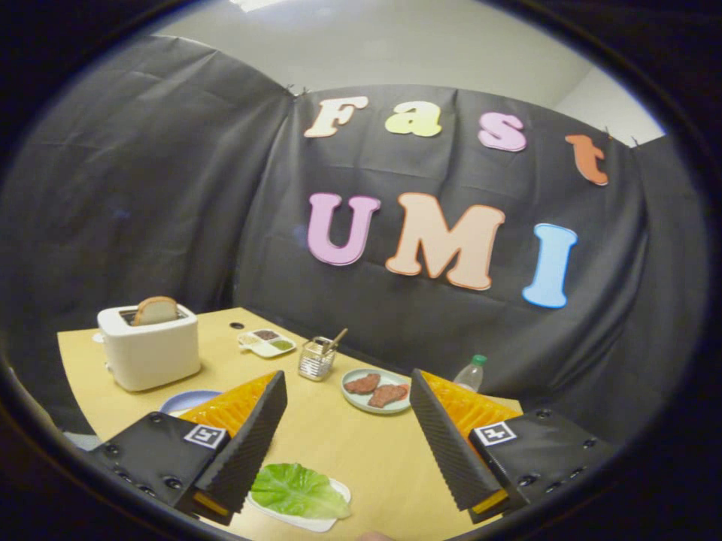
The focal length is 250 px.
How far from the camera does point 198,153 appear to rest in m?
0.728

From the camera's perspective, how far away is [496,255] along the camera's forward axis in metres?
0.697

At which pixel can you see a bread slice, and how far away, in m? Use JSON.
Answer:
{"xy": [156, 310], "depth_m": 0.345}

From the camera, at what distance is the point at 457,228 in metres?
0.745

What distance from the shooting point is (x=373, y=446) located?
37.0 cm

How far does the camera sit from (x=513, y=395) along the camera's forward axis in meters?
0.625

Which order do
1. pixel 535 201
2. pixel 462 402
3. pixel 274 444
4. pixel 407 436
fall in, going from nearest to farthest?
1. pixel 462 402
2. pixel 274 444
3. pixel 407 436
4. pixel 535 201

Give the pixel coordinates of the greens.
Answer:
(296, 489)

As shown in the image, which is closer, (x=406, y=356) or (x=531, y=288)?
(x=531, y=288)

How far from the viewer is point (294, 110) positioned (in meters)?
1.013

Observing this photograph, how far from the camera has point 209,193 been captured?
84.0cm

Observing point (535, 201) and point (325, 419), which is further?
point (535, 201)

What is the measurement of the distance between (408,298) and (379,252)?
0.679ft

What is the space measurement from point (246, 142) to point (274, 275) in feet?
2.450

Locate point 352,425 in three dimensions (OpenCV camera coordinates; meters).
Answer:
(-0.016, 0.386, 0.435)

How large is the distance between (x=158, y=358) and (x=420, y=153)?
103.2 cm

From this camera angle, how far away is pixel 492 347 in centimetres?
68.7

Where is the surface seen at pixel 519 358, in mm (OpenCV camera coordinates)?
(524, 325, 637)

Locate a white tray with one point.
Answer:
[310,524]

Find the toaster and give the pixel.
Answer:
[148,354]

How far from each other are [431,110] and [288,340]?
1.154 meters
